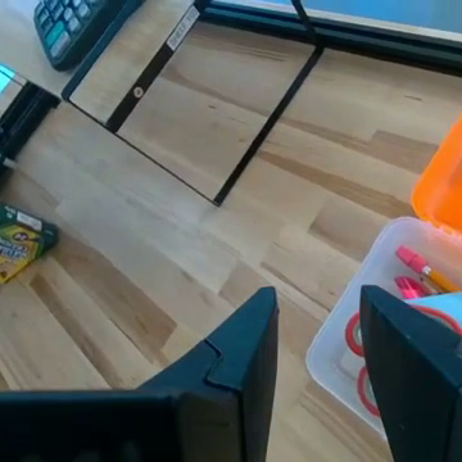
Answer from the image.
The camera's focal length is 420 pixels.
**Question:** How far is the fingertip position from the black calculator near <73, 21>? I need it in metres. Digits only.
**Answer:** 0.36

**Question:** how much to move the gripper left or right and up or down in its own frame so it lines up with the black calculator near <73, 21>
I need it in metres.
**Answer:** 0.19 left, 0.10 up

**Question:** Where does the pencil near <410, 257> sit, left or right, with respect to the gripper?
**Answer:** right

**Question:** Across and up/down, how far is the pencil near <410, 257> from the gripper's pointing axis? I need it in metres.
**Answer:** 0.08 right, 0.07 down

